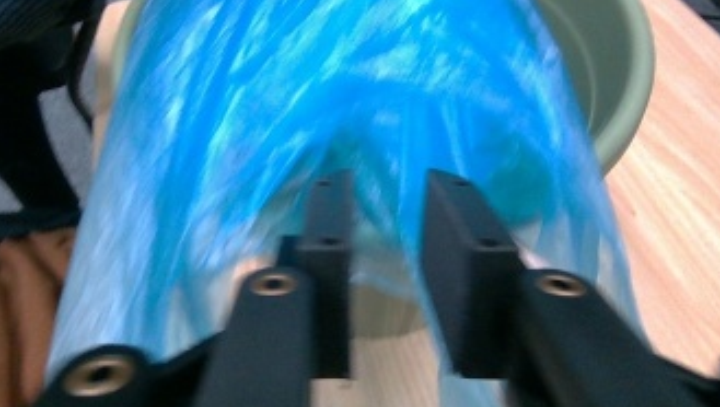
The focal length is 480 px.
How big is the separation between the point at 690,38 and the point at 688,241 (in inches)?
9.13

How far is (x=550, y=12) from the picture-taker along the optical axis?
0.239m

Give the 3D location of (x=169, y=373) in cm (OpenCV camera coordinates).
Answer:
(-2.5, 2.3, 6.3)

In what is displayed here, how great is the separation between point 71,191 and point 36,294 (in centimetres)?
24.2

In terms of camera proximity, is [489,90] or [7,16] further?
[7,16]

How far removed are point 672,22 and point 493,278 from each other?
0.531 meters

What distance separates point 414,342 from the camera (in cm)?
32.1

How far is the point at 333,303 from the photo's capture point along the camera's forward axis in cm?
7.8

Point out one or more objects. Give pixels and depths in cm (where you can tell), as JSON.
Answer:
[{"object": "bag", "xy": [316, 60]}, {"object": "bucket", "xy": [600, 49], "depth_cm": 20.6}]

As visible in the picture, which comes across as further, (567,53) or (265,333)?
(567,53)

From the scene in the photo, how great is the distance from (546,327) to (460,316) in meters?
0.018

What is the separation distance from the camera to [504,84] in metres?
0.137

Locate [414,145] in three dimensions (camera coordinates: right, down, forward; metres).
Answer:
(0.015, -0.016, 0.131)

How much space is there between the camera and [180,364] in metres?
0.064

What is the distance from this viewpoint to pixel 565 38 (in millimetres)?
232

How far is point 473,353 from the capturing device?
8.2cm

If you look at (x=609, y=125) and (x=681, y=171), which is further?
(x=681, y=171)

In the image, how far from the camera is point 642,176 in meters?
0.385
